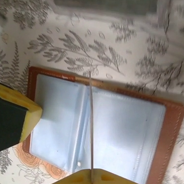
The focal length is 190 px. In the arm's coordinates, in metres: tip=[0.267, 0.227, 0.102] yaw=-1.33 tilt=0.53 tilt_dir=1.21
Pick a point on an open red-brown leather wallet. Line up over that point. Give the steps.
Open red-brown leather wallet: pixel (171, 135)
Spot straight below the gripper: (132, 131)
Offset right in the picture ≈ 0.033 m
Offset up in the picture ≈ -0.001 m
Picture right, in the arm's axes = (cos(yaw), sin(yaw)) = (cos(-1.33), sin(-1.33)) = (0.238, -0.971)
Picture up, in the arm's axes = (-sin(yaw), cos(yaw)) = (0.971, 0.238)
Move = offset right × picture right + offset up × picture up = 0.033 × (0.238, -0.971) + (-0.001) × (0.971, 0.238) = (0.007, -0.032) m
New position = tip + move = (0.267, 0.227) + (0.007, -0.032) = (0.274, 0.195) m
Distance to move = √(0.007² + (-0.032)²) = 0.033 m
Lined up to begin with (within 0.02 m)? 0.033 ≥ 0.02, so no
